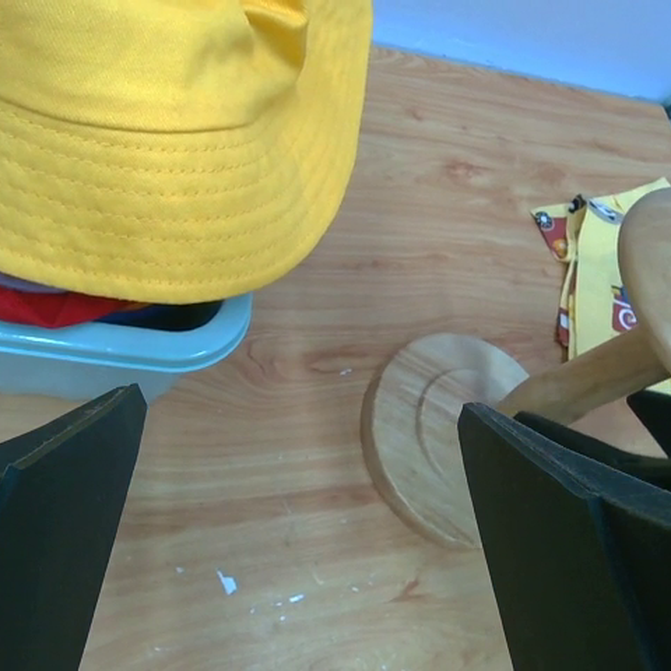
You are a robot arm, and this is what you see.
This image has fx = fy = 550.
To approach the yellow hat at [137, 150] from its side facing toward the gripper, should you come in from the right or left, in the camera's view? Right.
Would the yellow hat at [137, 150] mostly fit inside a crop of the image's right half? No.
